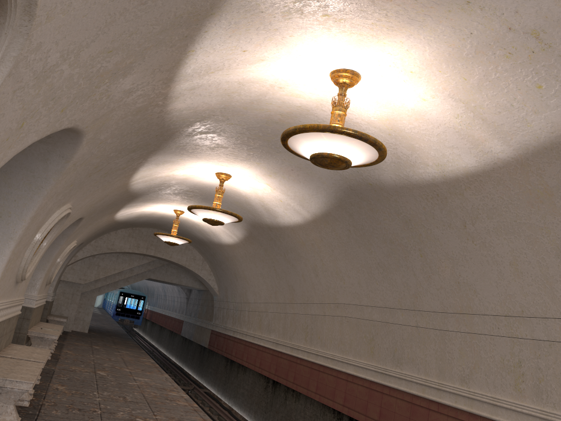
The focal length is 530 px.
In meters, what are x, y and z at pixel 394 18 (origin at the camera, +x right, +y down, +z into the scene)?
(0.88, -1.49, 4.13)

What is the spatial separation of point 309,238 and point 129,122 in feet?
18.1

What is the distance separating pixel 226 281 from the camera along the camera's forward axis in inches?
695

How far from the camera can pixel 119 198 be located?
10.7 m

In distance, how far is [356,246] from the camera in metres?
8.87

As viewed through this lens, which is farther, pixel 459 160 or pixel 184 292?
pixel 184 292

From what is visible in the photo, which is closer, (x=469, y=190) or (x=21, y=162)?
(x=21, y=162)

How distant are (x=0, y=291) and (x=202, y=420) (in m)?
3.52

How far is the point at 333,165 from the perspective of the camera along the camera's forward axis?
194 inches

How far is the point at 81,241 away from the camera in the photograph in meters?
14.6

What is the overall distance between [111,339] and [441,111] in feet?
53.8

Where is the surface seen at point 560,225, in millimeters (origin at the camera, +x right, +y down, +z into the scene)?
(2689, 144, 5164)

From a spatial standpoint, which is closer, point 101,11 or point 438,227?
point 101,11

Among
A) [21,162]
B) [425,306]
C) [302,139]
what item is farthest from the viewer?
[425,306]

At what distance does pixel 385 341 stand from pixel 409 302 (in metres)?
1.00

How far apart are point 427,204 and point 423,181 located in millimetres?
393

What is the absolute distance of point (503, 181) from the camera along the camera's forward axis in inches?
215

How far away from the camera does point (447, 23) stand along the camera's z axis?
4.08 m

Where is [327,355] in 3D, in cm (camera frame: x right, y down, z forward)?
(92, 281, 1038)

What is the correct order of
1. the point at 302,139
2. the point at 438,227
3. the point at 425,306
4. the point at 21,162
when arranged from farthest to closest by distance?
the point at 425,306, the point at 438,227, the point at 21,162, the point at 302,139

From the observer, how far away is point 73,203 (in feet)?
25.1

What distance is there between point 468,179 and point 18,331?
9366mm

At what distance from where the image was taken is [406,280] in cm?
788
